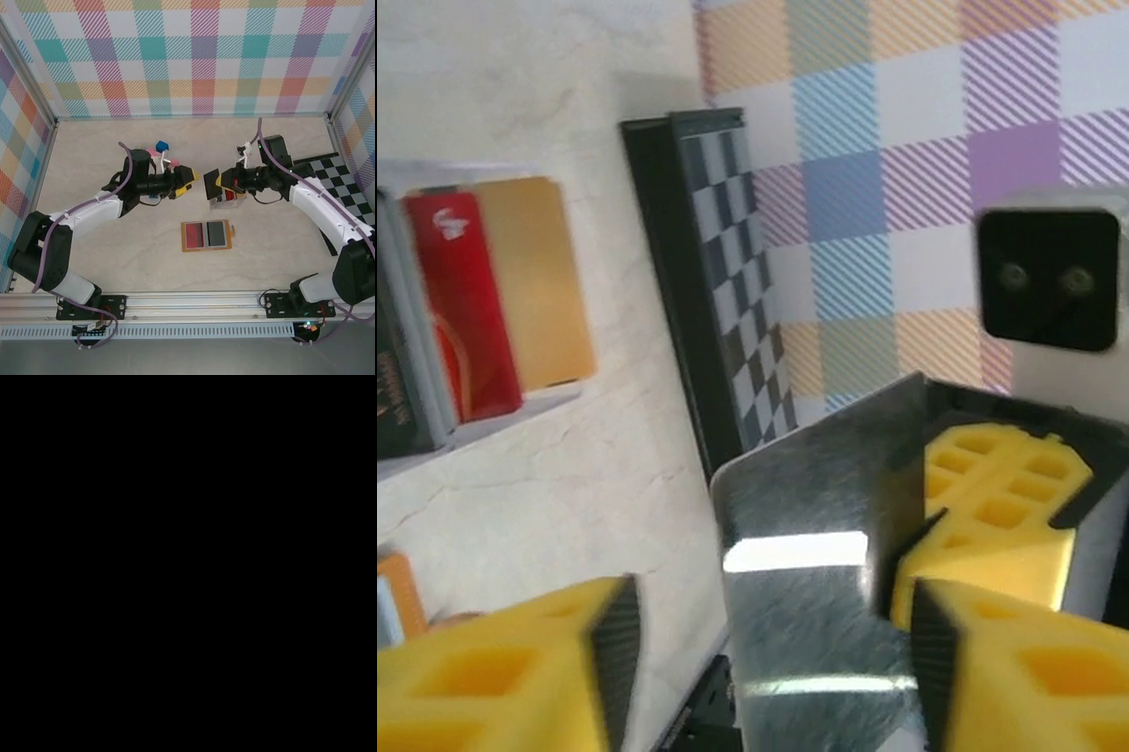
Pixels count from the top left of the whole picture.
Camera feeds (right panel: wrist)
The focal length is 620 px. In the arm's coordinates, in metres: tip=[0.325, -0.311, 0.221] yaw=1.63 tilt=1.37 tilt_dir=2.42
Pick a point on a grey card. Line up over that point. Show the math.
Grey card: at (408, 321)
Spot straight below the gripper: (742, 610)
Offset right in the image ~ 0.050 m (measured parallel to the ground, though from here the point appears left of the landing spot)
Offset up in the image ~ 0.086 m
Image right, in the arm's axes = (cos(yaw), sin(yaw)) = (cos(1.63), sin(1.63)) = (-0.059, 0.998)
Image up, in the arm's axes = (-sin(yaw), cos(yaw)) = (-0.998, -0.059)
Move = offset right * image right + offset up * image up = 0.050 * (-0.059, 0.998) + 0.086 * (-0.998, -0.059) = (-0.089, 0.045) m
New position = tip + move = (0.325, -0.311) + (-0.089, 0.045) = (0.236, -0.266) m
Length of the move = sqrt((-0.089)**2 + 0.045**2) = 0.100 m
Lined up before the move (within 0.02 m)? 0.100 >= 0.02, so no
